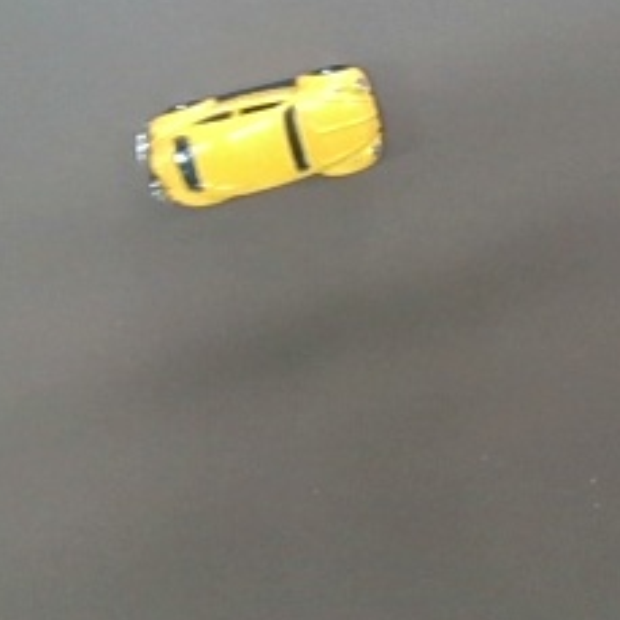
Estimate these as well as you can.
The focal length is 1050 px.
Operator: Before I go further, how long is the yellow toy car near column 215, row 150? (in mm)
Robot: 106 millimetres
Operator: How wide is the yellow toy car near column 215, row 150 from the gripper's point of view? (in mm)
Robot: 50 millimetres
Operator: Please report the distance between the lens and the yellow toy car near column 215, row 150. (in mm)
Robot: 463 millimetres
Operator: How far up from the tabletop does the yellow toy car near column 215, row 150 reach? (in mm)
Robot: 33 millimetres
